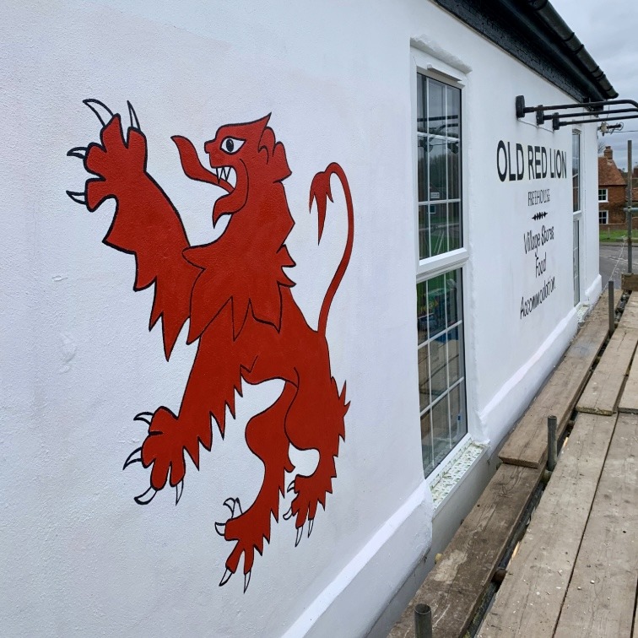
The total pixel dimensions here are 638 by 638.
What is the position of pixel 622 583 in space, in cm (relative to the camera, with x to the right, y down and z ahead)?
(132, 115, 291)

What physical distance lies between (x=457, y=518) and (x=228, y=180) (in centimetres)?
287

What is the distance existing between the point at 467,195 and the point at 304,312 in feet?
7.26

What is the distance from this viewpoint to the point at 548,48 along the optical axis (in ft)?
20.2

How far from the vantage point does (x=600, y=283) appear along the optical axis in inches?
430

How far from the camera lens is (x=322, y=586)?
260cm

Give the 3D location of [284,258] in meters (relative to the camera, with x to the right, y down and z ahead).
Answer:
(-0.12, -0.21, 2.33)

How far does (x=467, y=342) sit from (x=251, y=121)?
2.69m

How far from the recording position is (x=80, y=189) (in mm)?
1541

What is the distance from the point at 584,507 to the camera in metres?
3.65

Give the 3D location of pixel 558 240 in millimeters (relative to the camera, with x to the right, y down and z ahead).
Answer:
(2556, -843, 7172)

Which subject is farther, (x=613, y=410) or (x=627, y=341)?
(x=627, y=341)

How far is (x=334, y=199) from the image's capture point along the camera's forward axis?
2.65 metres

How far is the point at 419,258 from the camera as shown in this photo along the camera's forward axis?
3645 mm

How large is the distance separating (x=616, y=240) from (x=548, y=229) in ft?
125

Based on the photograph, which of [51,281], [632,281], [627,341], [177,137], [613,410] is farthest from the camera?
[632,281]

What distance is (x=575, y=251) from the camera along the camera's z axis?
907cm

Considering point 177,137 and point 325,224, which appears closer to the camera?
point 177,137

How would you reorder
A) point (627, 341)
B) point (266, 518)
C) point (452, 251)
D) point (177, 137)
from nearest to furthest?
point (177, 137)
point (266, 518)
point (452, 251)
point (627, 341)

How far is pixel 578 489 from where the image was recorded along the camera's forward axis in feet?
12.7

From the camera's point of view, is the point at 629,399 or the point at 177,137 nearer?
the point at 177,137

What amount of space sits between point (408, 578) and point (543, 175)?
436cm

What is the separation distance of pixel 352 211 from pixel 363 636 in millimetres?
1821
